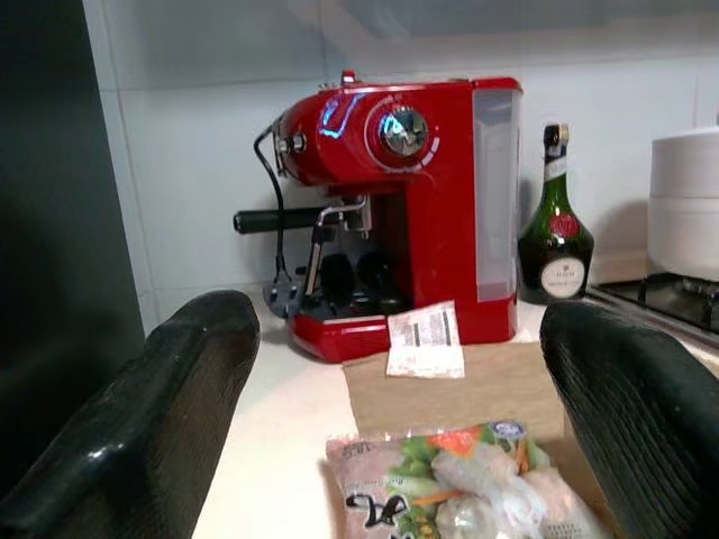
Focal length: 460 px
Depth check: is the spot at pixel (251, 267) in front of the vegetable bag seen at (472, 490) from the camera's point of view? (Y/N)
N
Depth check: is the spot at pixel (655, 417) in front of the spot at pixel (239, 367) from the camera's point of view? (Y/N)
Y
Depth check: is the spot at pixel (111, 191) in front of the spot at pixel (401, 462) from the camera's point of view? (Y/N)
N
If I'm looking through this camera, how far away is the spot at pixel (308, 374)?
roughly 0.459 m
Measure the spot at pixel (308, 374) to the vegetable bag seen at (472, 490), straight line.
roughly 0.255 m
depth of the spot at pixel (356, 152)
roughly 0.441 m
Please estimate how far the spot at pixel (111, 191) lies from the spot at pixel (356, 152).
roughly 0.325 m
